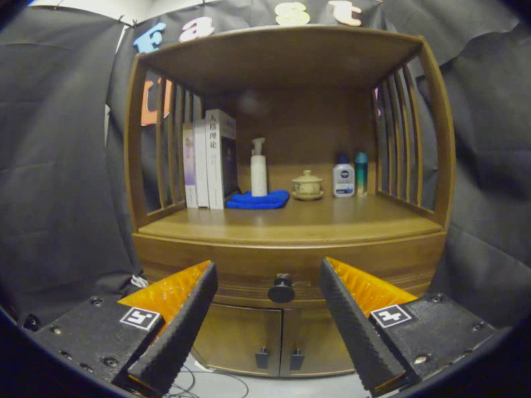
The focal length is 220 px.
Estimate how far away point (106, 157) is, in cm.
92.0
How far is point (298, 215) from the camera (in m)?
0.413
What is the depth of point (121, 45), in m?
0.898
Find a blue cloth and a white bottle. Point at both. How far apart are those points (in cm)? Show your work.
Blue cloth: pixel (243, 202), depth ≈ 48.4 cm
White bottle: pixel (341, 173), depth ≈ 55.8 cm
Offset across the image ≈ 26.3 cm
Depth offset = 55.8 − 48.4 = 7.4 cm
Straight-line distance = √(offset across the image² + depth offset²) = √(26.3² + 7.4²) = 27.3 cm
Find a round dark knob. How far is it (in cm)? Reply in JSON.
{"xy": [281, 293], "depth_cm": 21.3}
